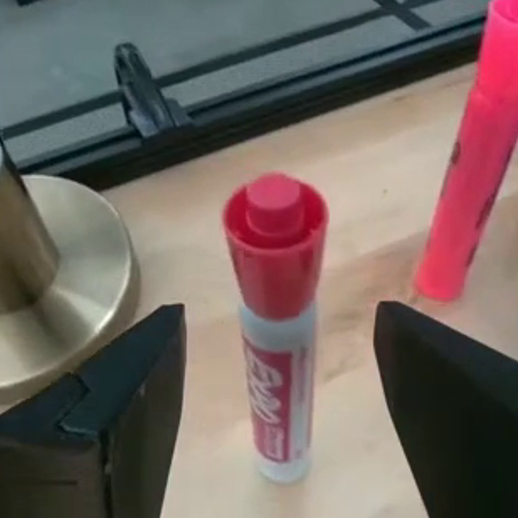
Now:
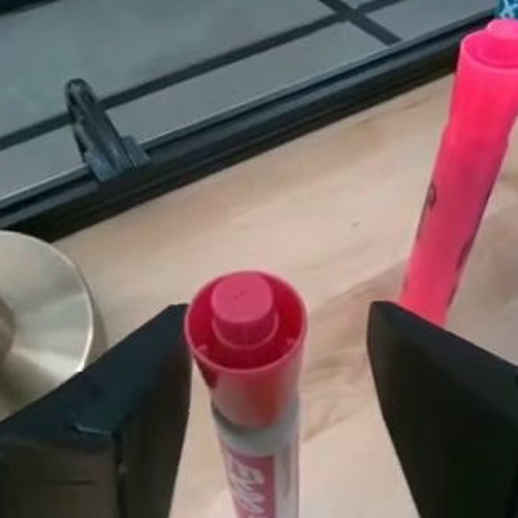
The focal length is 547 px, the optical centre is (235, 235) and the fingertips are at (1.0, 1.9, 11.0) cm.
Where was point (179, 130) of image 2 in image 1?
[221, 95]
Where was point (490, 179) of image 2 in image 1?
[512, 134]
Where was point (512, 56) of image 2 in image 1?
out of view
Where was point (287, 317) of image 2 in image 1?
[312, 210]
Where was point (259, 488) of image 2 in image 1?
[277, 392]
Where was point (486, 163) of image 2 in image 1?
[509, 119]
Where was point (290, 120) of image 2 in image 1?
[326, 92]
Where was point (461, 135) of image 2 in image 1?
[486, 91]
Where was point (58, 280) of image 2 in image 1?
[101, 225]
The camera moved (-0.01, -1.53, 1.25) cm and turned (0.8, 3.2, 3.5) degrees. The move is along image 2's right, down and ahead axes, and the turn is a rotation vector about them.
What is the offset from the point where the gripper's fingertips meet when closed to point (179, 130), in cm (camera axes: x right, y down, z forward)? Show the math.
Match in image 1: (221, 95)
Lens distortion: small
Corrected for the turn = (221, 95) rotated by (-0.8, -3.2, -3.5) degrees = (182, 105)
Disparity in y = 105 - 130 = -25 px
Pixels from centre = 105 - 235 = -130 px
Depth = (focal length * move down - pixels from centre * move ahead) / disparity = (547 * (-1.53) - (-130) * 1.25) / (-25) = (-836.91 - (-162.5)) / (-25) = -674.41 / (-25) = 27.0 cm
Right of the camera = (x - centre x) * depth / focal length = (179 - 235) * 27.0 / 547 = -2.8 cm
Down from the camera = (y - centre y) * depth / focal length = (130 - 235) * 27.0 / 547 = -5.2 cm
Offset = (right, down, depth) - fingertips = (-2.8, -5.2, 27.0) - (1.0, 1.9, 11.0) = (-3.8, -7.1, 16.0) cm
Is that point where the fingertips would close? no
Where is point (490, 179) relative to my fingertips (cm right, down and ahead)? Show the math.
Match in image 1: (512, 134)
Lens distortion: small
Corrected for the turn = (512, 134) rotated by (-0.8, -3.2, -3.5) degrees = (468, 129)
Disparity in y = 129 - 179 = -50 px
Pixels from centre = 129 - 235 = -106 px
Depth = (focal length * move down - pixels from centre * move ahead) / disparity = (547 * (-1.53) - (-106) * 1.25) / (-50) = (-836.91 - (-132.5)) / (-50) = -704.41 / (-50) = 14.1 cm
Right of the camera = (x - centre x) * depth / focal length = (490 - 235) * 14.1 / 547 = 6.6 cm
Down from the camera = (y - centre y) * depth / focal length = (179 - 235) * 14.1 / 547 = -1.4 cm
Offset = (right, down, depth) - fingertips = (6.6, -1.4, 14.1) - (1.0, 1.9, 11.0) = (5.6, -3.3, 3.1) cm
Is that point where the fingertips would close? no
